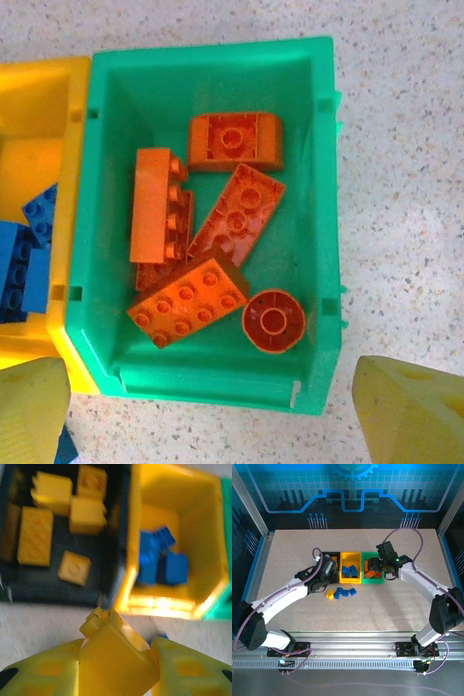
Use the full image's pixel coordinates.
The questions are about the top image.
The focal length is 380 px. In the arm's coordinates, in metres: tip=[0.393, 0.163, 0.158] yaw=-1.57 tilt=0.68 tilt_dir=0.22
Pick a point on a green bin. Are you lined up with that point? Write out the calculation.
Green bin: pixel (319, 145)
Where the gripper would land, going straight down: (249, 340)
Offset right in the image ≈ 0.039 m
Offset up in the image ≈ 0.087 m
Image right, in the arm's axes = (cos(yaw), sin(yaw)) = (cos(-1.57), sin(-1.57)) = (0.001, -1.000)
Image up, in the arm's axes = (-sin(yaw), cos(yaw)) = (1.000, 0.001)
Move = offset right · image right + offset up · image up = 0.039 · (0.001, -1.000) + 0.087 · (1.000, 0.001) = (0.087, -0.039) m
Goal = tip + move = (0.393, 0.163) + (0.087, -0.039) = (0.480, 0.124) m
Length of the move = √(0.087² + (-0.039)²) = 0.095 m
Lined up (within 0.02 m)? 0.095 ≥ 0.02, so no
